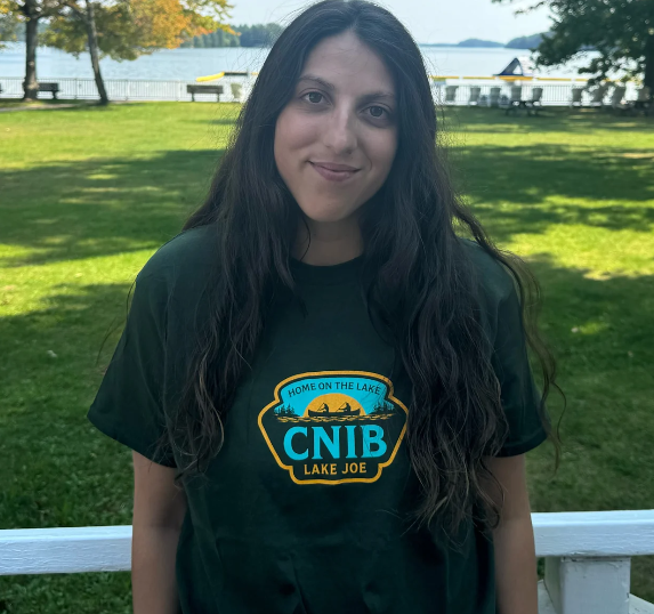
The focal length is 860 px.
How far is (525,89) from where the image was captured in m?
40.3

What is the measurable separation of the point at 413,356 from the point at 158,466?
0.56 metres

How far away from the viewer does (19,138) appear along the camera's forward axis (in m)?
20.0

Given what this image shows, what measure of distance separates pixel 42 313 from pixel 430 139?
19.5 feet

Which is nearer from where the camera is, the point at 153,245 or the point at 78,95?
the point at 153,245

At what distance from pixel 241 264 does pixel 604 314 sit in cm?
589

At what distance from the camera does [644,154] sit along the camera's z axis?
17.1 meters

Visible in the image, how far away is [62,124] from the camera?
929 inches

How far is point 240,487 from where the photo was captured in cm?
161

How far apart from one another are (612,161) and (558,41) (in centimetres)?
1733

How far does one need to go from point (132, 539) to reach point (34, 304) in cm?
598

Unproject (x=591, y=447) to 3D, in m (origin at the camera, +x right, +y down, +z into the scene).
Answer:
(1.52, 0.81, 4.91)

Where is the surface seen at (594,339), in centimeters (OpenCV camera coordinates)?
(202, 25, 646)

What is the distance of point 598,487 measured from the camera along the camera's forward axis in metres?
4.51

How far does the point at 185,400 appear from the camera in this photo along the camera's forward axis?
1.62m

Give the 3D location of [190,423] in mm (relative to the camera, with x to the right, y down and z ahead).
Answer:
(-258, 220, 1626)

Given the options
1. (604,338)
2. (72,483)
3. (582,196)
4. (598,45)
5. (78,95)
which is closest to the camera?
(72,483)

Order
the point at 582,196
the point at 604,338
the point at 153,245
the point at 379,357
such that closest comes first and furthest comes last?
the point at 379,357 < the point at 604,338 < the point at 153,245 < the point at 582,196

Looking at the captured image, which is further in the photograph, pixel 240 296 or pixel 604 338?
pixel 604 338

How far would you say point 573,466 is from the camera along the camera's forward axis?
4735 mm

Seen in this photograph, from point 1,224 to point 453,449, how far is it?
9.84m

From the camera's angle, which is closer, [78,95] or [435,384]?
[435,384]

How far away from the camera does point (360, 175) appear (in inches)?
67.0
